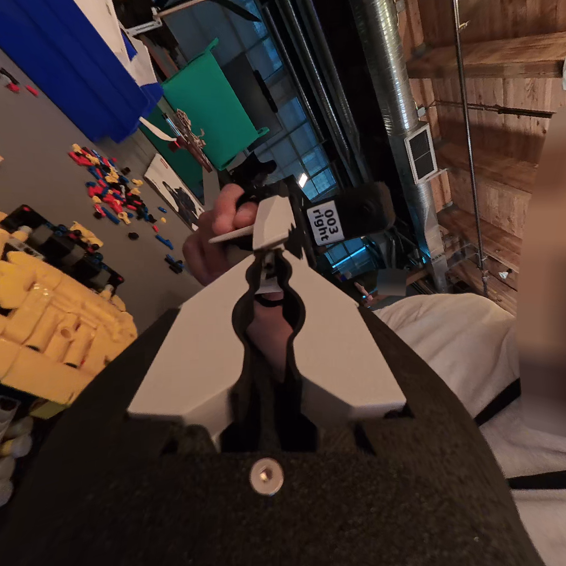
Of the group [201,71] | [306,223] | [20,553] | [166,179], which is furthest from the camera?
[201,71]

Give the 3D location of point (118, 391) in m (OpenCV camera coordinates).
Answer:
(-0.040, 0.026, 0.067)

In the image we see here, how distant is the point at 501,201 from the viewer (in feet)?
12.349

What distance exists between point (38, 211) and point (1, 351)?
19.3cm

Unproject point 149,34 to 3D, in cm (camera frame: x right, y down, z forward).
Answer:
(-116.5, -214.1, 237.8)

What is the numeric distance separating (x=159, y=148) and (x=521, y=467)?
0.816 meters

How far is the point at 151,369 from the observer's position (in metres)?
0.073

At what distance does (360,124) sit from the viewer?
4900 millimetres

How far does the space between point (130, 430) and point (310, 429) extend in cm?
37.4

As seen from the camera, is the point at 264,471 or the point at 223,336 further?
the point at 223,336

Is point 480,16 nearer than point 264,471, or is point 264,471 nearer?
point 264,471

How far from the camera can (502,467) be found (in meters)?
0.279

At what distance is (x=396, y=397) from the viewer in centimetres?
6.8

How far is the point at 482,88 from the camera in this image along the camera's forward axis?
320.2cm

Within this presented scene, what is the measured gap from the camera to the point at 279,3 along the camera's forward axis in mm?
4848

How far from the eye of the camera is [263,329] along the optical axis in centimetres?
40.5

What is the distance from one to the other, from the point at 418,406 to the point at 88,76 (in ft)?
1.552

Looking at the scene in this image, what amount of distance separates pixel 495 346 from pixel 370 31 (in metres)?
3.857

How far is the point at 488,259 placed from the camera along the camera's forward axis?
453.4 centimetres

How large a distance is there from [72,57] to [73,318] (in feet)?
1.232

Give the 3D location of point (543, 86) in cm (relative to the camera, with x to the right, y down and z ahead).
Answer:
(234.3, -177.1, 262.2)

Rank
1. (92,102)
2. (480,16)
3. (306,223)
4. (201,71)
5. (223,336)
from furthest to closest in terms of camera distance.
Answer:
(480,16) → (201,71) → (92,102) → (306,223) → (223,336)

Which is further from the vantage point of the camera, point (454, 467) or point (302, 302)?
point (302, 302)
